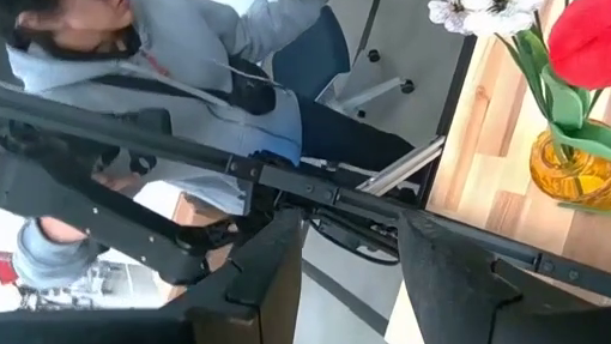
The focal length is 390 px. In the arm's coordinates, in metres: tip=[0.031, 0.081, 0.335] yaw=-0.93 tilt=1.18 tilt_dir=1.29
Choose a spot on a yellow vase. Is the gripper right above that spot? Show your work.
Yellow vase: at (581, 169)
Going straight down, the gripper lands: right of the image
Offset right in the image ≈ -0.034 m
Offset up in the image ≈ 0.099 m
Image right, in the arm's axes = (cos(yaw), sin(yaw)) = (cos(-0.93), sin(-0.93)) = (0.598, -0.802)
Image up, in the arm's axes = (-sin(yaw), cos(yaw)) = (0.802, 0.598)
Move = offset right × image right + offset up × image up = -0.034 × (0.598, -0.802) + 0.099 × (0.802, 0.598) = (0.059, 0.086) m
Goal = tip + move = (0.031, 0.081) + (0.059, 0.086) = (0.090, 0.167) m
Length of the move = √(0.059² + 0.086²) = 0.104 m
Lined up (within 0.02 m)? 0.104 ≥ 0.02, so no
